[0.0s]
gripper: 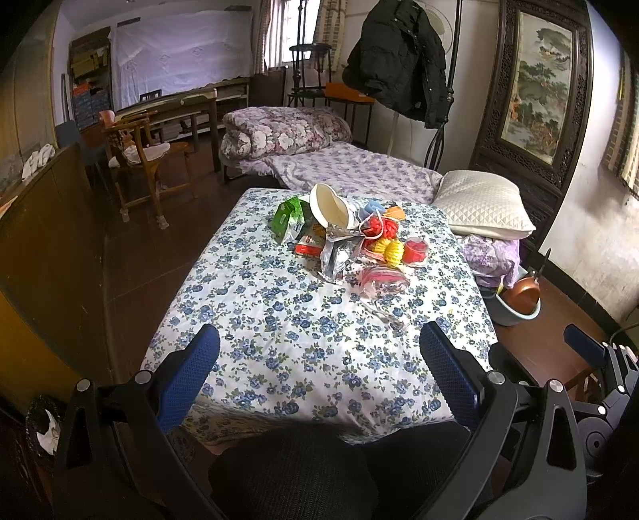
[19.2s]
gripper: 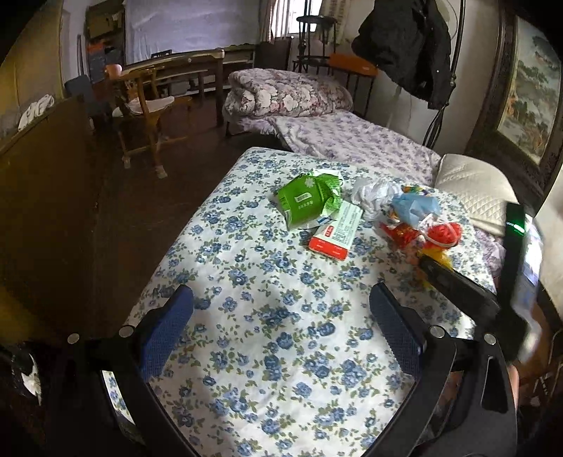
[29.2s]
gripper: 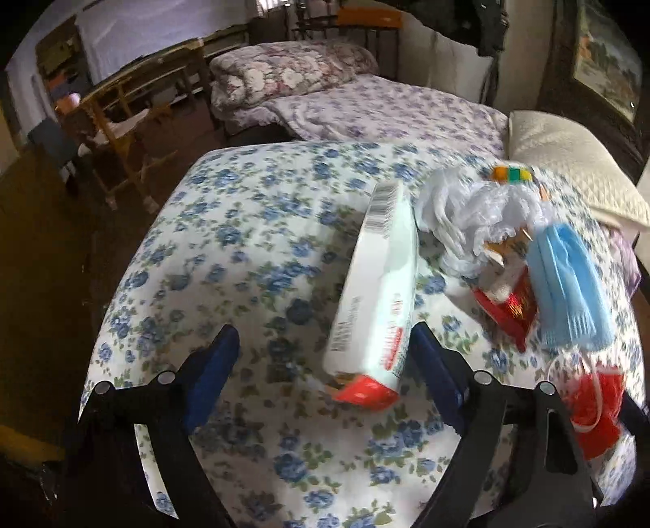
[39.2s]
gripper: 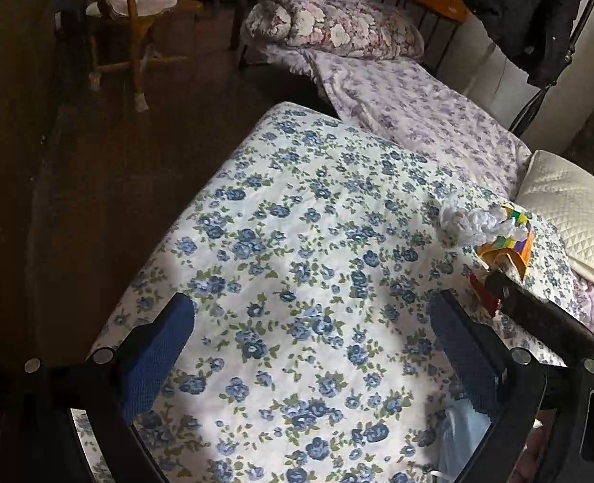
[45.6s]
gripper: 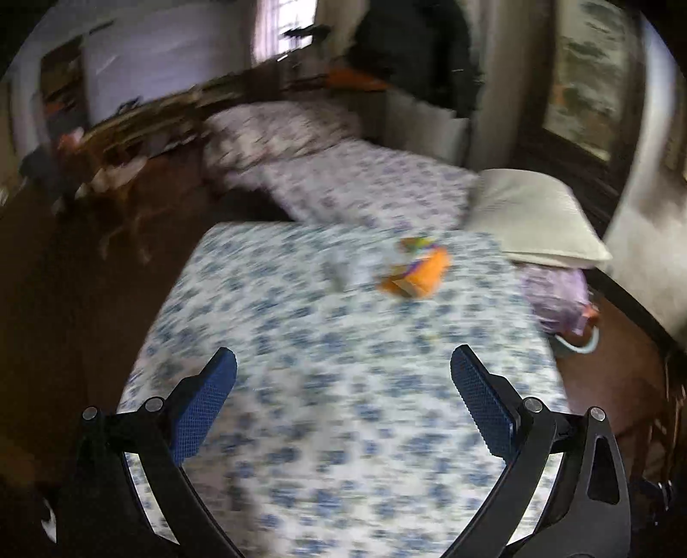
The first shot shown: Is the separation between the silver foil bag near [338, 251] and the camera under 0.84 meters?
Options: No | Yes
Yes
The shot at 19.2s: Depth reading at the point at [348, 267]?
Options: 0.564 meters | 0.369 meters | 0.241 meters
0.241 meters
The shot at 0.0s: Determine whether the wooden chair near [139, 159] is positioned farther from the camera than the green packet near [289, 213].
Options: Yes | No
Yes
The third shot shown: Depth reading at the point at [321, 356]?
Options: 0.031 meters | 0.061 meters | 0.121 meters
0.121 meters
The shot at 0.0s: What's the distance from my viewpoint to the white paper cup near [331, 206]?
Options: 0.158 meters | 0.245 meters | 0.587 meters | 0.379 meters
0.379 meters
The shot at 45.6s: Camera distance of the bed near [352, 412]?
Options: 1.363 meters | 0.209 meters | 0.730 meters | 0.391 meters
0.209 meters
